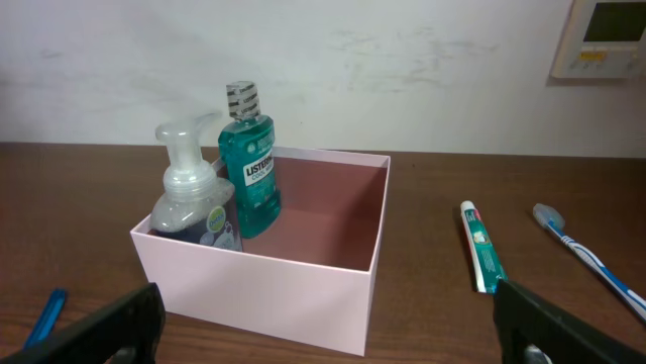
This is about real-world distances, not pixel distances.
Prompt: So how far is pixel (137, 292) from pixel (639, 263)? Roughly is fine.
Response: around 482 mm

Prompt: What's the camera's distance to the pump bottle at pixel (192, 206)? Roughly is fine.
Response: around 264 mm

Prompt: Estimate depth: the mouthwash bottle at pixel (248, 173). Roughly is fine.
Response: around 354 mm

